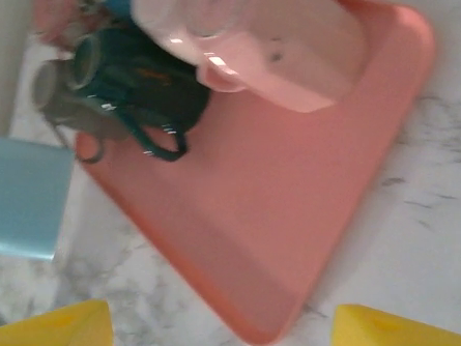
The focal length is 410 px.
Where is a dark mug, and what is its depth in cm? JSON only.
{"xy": [123, 74], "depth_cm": 33.6}
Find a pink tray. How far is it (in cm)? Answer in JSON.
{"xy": [248, 215], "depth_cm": 34.0}
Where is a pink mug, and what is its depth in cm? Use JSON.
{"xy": [61, 19], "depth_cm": 37.7}
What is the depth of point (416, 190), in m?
0.256
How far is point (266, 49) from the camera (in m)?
0.233
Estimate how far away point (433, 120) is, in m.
0.255
